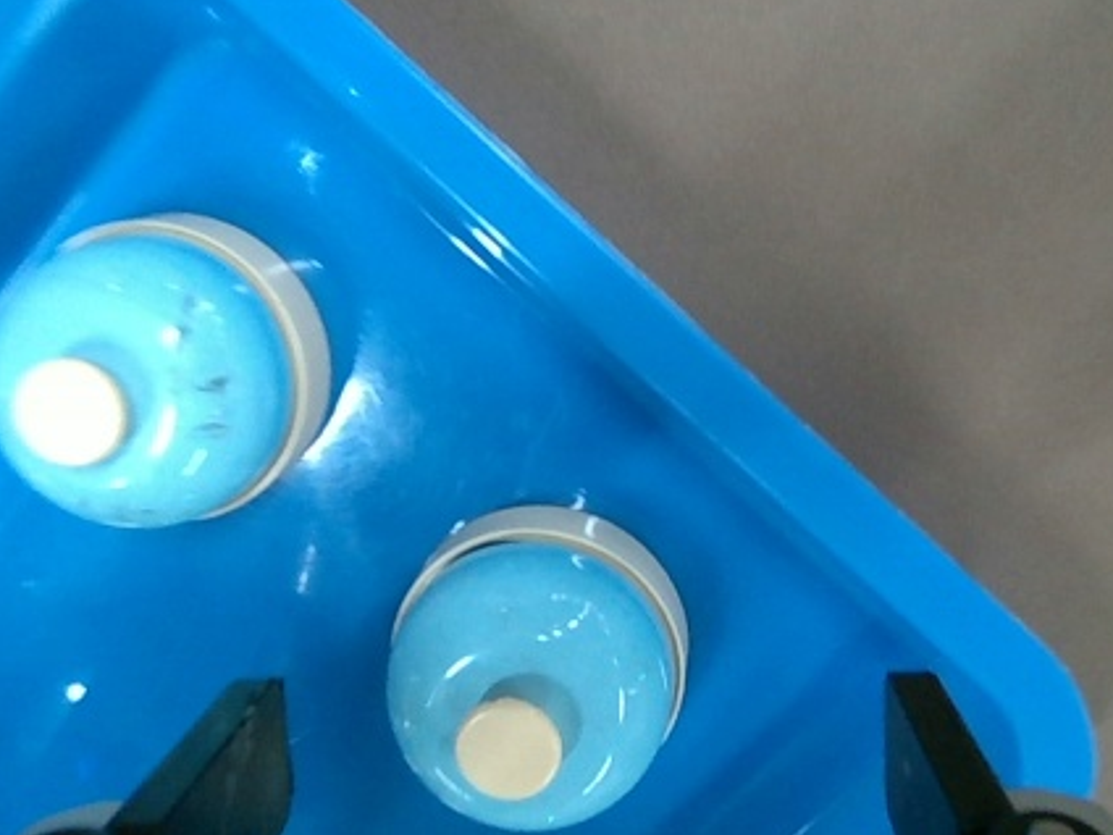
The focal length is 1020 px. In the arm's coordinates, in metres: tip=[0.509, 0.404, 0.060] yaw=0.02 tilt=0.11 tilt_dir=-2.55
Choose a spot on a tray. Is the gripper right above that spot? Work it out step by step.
Tray: pixel (148, 59)
Going straight down, the gripper lands at: (616, 578)
Offset right in the image ≈ -0.093 m
Offset up in the image ≈ 0.106 m
Image right, in the arm's axes = (cos(yaw), sin(yaw)) = (cos(0.02), sin(0.02)) = (1.000, 0.020)
Image up, in the arm's axes = (-sin(yaw), cos(yaw)) = (-0.020, 1.000)
Move = offset right * image right + offset up * image up = -0.093 * (1.000, 0.020) + 0.106 * (-0.020, 1.000) = (-0.095, 0.104) m
Target = tip + move = (0.509, 0.404) + (-0.095, 0.104) = (0.414, 0.508) m
Length of the move = sqrt((-0.095)^2 + 0.104^2) = 0.141 m
Lined up (within 0.02 m)? 0.141 >= 0.02, so no
